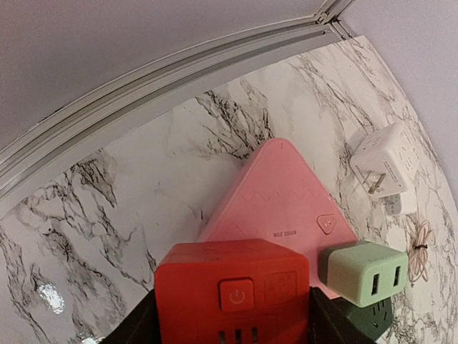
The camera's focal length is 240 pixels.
Compared with the left side of the image, does the right side show less or more of the white adapter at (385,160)?
A. less
B. more
B
Sweeping a vertical line from the image's left edge toward its right, would it reach the pink power strip before the light green USB plug cube at (366,271)?
A. no
B. yes
B
Imagine showing someone this image flipped left-to-right; which object would they see farther right, the white adapter or the red plug?
A. the red plug
B. the white adapter
A
Would the pink power strip need a longer hook than the red plug to pull it in to the camera?
A. yes
B. no
A
If the photo were flipped upside down, which of the light green USB plug cube at (366,271) or the white adapter would end up nearer the bottom edge?
A. the white adapter
B. the light green USB plug cube
A
In the horizontal range covered by the light green USB plug cube at (366,271) and the pink power strip, is the light green USB plug cube at (366,271) at the right or left end?
A. right
B. left
A
